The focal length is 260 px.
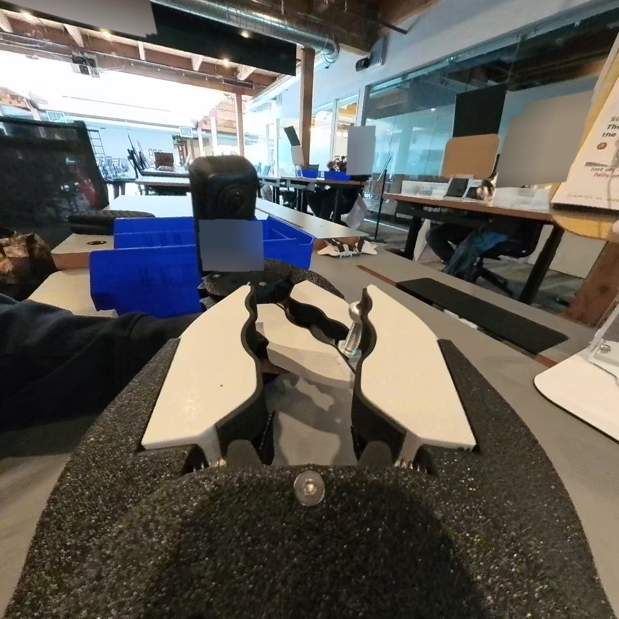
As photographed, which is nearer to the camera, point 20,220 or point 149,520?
point 149,520

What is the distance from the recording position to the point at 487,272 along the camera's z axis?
2.224m

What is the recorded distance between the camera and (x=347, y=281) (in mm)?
522

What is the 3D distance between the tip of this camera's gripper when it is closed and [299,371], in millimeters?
47

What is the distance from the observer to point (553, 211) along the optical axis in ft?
0.919

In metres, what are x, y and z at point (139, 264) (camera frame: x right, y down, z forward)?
(-0.199, -0.052, 0.304)

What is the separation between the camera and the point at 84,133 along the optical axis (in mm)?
1090

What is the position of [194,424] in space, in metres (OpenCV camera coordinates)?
(-0.028, 0.028, 0.063)

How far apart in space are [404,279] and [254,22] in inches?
198.20

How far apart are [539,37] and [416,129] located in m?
1.677

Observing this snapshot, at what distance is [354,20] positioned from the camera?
427.8cm

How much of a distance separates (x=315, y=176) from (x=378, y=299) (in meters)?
4.059

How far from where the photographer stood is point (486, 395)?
70 millimetres

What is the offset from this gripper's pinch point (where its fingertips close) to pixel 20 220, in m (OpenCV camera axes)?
(-1.125, -0.338, 0.869)

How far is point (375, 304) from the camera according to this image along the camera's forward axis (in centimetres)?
10.9

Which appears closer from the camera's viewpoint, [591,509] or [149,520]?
[149,520]

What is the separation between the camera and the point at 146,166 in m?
3.566

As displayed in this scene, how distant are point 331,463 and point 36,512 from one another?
7.21 inches

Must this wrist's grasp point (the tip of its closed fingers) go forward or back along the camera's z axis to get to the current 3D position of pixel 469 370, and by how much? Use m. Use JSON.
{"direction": "back", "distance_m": 0.065}

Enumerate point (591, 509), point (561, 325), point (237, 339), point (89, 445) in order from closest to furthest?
point (89, 445) < point (237, 339) < point (591, 509) < point (561, 325)

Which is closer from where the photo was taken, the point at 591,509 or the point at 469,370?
the point at 469,370

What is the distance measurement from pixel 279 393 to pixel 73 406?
0.161 metres

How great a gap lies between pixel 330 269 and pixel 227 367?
52.1 centimetres

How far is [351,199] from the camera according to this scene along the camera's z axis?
11.727ft

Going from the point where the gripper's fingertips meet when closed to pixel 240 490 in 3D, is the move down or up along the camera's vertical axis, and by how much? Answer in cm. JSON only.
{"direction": "down", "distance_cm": 4.4}

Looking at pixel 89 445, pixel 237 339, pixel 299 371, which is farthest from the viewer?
pixel 299 371

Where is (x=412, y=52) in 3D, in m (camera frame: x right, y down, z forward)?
(1.599, -4.000, 4.045)
